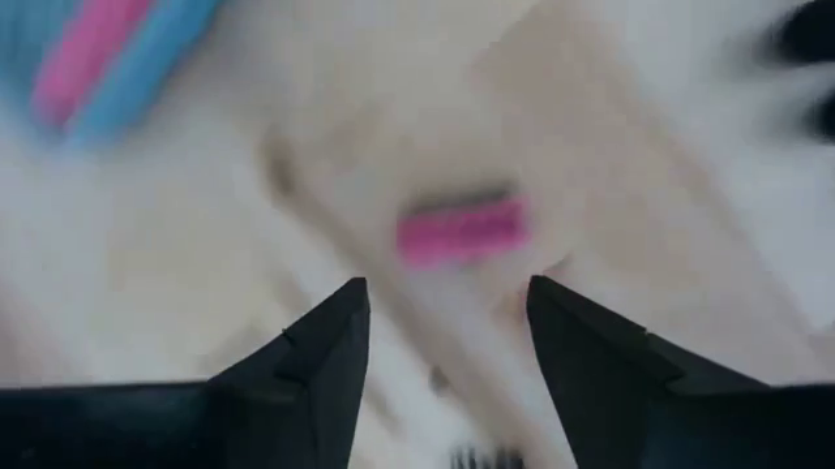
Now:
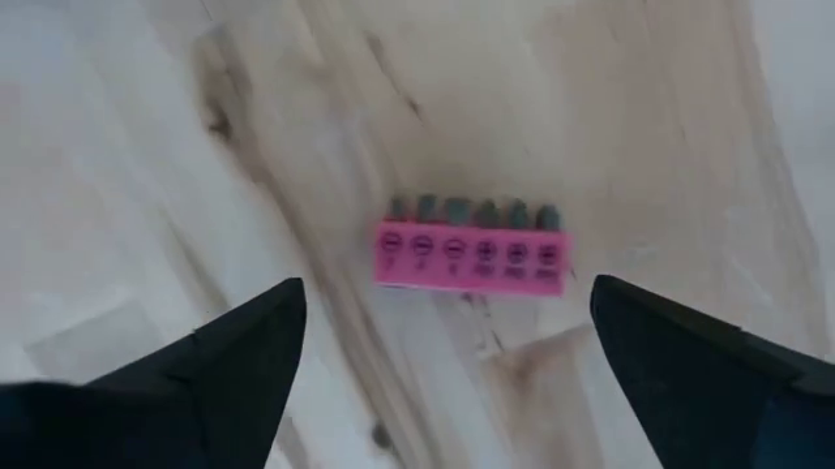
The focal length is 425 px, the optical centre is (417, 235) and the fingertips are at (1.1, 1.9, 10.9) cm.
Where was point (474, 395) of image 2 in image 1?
[498, 335]
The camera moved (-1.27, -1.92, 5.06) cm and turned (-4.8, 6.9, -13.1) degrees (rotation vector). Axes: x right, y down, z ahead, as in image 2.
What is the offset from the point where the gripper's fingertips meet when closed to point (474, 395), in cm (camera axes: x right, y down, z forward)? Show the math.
Match in image 1: (498, 335)
Lens distortion: small
Corrected for the turn = (498, 335) rotated by (4.8, -6.9, 13.1) degrees = (425, 307)
Parallax in y = 307 − 395 = -88 px
Pixels from centre = 307 − 235 = 72 px
Depth = (focal length × move down − pixels from centre × move ahead) / parallax = (425 × (-1.92) − 72 × 5.06) / (-88) = (-816 − 364.32) / (-88) = -1180.32 / (-88) = 13.4 cm
Right of the camera = (x − centre x) × depth / focal length = (474 − 417) × 13.4 / 425 = 1.8 cm
Down from the camera = (y − centre y) × depth / focal length = (395 − 235) × 13.4 / 425 = 5.0 cm
From the fingertips = (right, down, depth) − fingertips = (1.8, 5.0, 13.4) − (1.1, 1.9, 10.9) = (0.7, 3.1, 2.5) cm
Between the fingers? no
